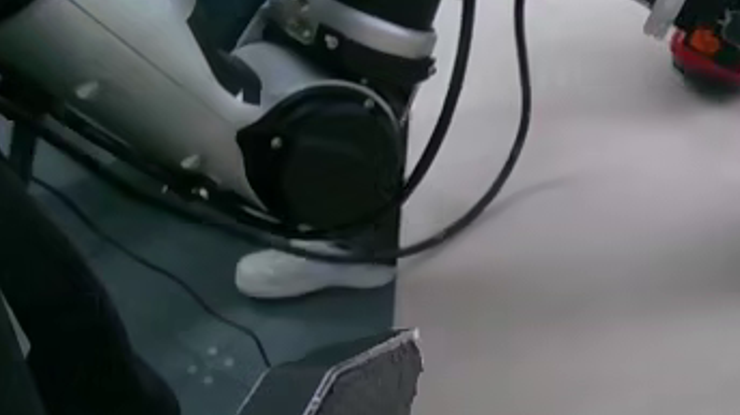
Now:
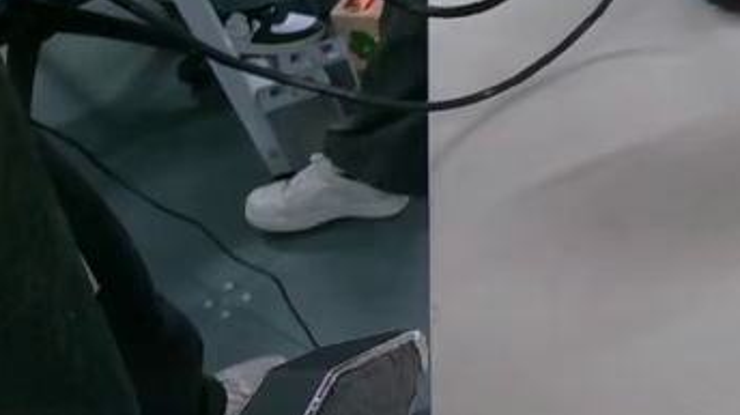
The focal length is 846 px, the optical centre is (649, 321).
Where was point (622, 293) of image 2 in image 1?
[583, 371]
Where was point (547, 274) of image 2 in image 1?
[508, 349]
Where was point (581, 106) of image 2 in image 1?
[554, 183]
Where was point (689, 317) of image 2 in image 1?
[649, 397]
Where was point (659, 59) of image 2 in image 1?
[633, 139]
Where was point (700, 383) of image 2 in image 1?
out of view
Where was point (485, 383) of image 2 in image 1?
out of view
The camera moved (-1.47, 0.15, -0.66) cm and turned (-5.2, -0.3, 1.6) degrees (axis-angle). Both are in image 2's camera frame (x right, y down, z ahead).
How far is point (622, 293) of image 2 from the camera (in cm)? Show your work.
Same point in image 1: (583, 371)
Lens distortion: small
With the camera's turn undone = (583, 371) rotated by (5.2, 0.3, -1.6) degrees = (588, 296)
Parallax in x = 588 - 622 = -34 px
Pixels from centre = 588 - 649 = -61 px
Depth = (focal length × move right - pixels from centre × move ahead) / parallax = (846 × (-1.47) - (-61) × (-0.66)) / (-34) = (-1243.62 - 40.26) / (-34) = -1283.88 / (-34) = 37.8 cm
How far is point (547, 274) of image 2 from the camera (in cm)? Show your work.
Same point in image 1: (508, 349)
Lens distortion: small
With the camera's turn undone = (508, 349) rotated by (5.2, 0.3, -1.6) degrees = (512, 276)
Parallax in x = 512 - 547 = -35 px
Pixels from centre = 512 - 649 = -137 px
Depth = (focal length × move right - pixels from centre × move ahead) / parallax = (846 × (-1.47) - (-137) × (-0.66)) / (-35) = (-1243.62 - 90.42) / (-35) = -1334.04 / (-35) = 38.1 cm
